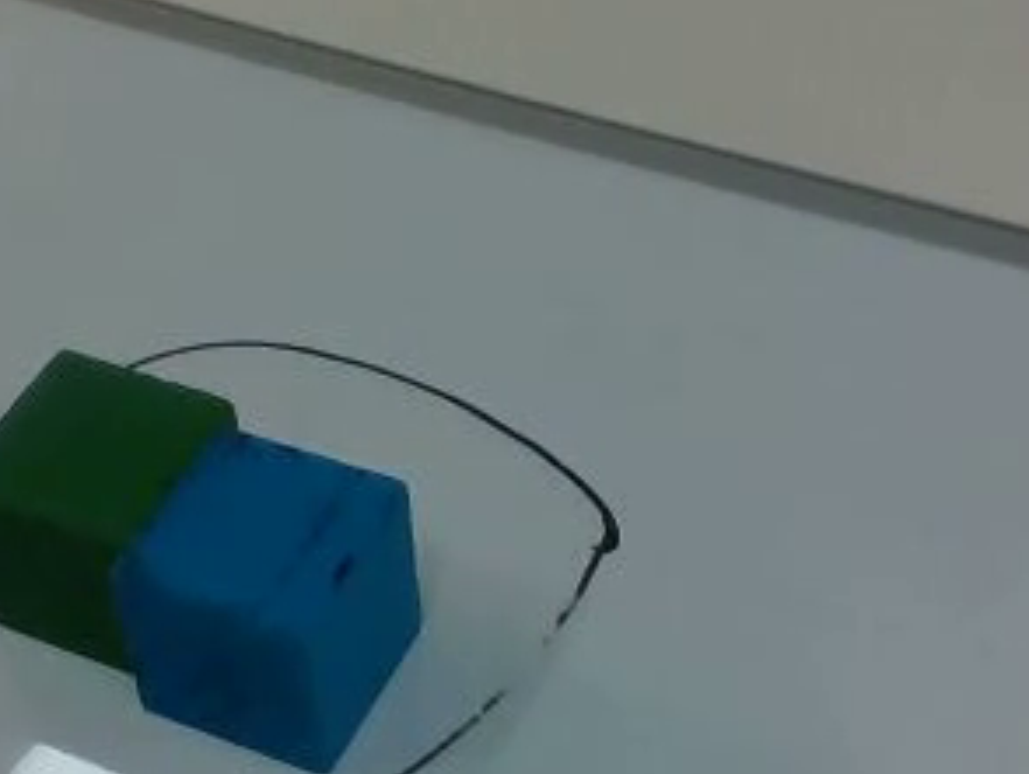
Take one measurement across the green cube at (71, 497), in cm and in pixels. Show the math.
Actual size ≈ 6.8 cm
Edges: (14, 629), (128, 369)
Apparent size = √((128 - 14)² + (629 - 369)²) = 284 px
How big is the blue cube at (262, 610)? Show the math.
Actual size ≈ 6.7 cm
Edges: (217, 733), (319, 457)
Apparent size = √((319 - 217)² + (733 - 457)²) = 294 px
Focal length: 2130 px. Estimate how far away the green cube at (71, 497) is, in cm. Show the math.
Distance = focal length × actual size / apparent size = 2130 × 6.8 / 284 = 51.0 cm
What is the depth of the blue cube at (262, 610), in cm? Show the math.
Distance = focal length × actual size / apparent size = 2130 × 6.7 / 294 = 48.5 cm
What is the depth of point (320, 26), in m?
0.687
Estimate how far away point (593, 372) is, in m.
0.564
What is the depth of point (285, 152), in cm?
64.1
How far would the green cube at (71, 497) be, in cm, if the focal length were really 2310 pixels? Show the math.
Distance = focal length × actual size / apparent size = 2310 × 6.8 / 284 = 55.3 cm
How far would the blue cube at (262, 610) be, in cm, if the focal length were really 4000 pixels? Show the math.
Distance = focal length × actual size / apparent size = 4000 × 6.7 / 294 = 91.2 cm
